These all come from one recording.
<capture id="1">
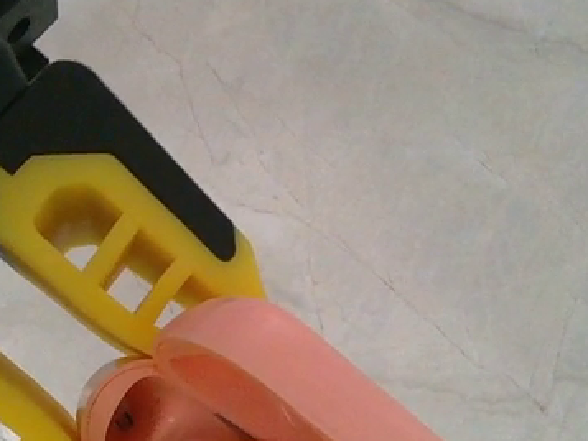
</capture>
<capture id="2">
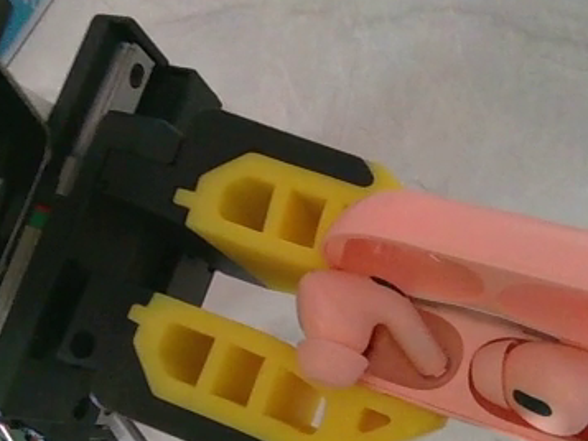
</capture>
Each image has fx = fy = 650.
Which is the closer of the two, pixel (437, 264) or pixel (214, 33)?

pixel (437, 264)

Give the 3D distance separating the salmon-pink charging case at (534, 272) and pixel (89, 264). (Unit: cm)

8.6

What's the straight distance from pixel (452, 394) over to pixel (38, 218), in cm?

9.2

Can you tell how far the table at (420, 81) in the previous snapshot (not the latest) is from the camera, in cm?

36.4

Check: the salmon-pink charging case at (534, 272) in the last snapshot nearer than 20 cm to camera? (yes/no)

Yes

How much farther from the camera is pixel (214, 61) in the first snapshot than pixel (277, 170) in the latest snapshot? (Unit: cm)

22.7

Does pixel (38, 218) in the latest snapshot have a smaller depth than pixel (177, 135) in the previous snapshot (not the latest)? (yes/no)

Yes

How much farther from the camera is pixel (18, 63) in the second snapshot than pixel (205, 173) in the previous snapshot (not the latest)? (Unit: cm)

23.5

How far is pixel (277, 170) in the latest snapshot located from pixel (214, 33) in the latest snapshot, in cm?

39.6

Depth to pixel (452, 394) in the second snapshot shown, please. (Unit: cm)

11.9

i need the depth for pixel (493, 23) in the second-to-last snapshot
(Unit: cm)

37.2

